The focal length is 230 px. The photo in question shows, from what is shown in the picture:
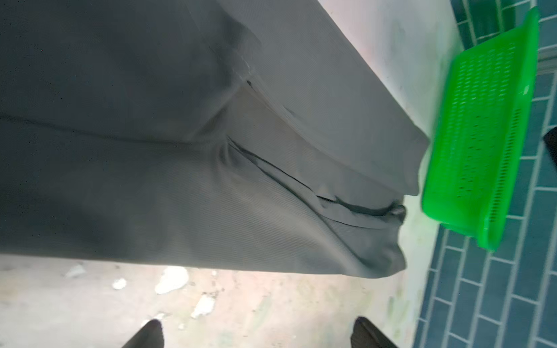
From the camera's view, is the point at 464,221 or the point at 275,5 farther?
the point at 464,221

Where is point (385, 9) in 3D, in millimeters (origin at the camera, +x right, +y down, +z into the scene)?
(128, -186, 310)

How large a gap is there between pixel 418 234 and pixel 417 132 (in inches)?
8.79

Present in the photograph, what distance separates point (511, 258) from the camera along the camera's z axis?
1.796 feet

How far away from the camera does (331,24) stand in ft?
0.758

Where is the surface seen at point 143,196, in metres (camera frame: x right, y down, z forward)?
(-0.081, 0.013, 0.126)

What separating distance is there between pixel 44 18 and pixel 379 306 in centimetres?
50.5

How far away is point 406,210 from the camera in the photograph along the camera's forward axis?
15.36 inches

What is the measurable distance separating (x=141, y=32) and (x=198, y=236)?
12.0 cm

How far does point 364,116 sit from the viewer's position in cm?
28.6

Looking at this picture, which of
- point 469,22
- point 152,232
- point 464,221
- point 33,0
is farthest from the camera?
point 469,22

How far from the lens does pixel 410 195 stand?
1.353 ft

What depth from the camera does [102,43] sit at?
0.111 metres

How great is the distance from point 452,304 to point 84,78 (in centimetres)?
80.1

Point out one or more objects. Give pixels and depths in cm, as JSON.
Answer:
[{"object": "cloth", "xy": [186, 135], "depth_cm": 14.0}]

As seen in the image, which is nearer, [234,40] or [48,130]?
[48,130]

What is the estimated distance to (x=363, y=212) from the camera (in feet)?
1.011

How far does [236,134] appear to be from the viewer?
0.165 m
